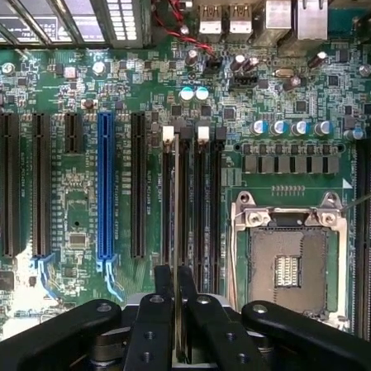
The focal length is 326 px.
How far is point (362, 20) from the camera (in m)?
0.20
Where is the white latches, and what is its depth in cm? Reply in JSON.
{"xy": [169, 132], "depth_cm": 19.1}
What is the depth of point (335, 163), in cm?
20.1
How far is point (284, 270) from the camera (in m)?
0.21
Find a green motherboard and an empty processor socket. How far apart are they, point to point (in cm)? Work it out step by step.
Green motherboard: at (75, 82), depth ≈ 20.8 cm
Empty processor socket: at (286, 260), depth ≈ 20.7 cm
Gap in the image plane ≈ 17.7 cm
Depth gap = 20.8 - 20.7 = 0.1 cm
Straight-line distance = √(gap in the image plane² + depth gap²) = √(17.7² + 0.1²) = 17.7 cm
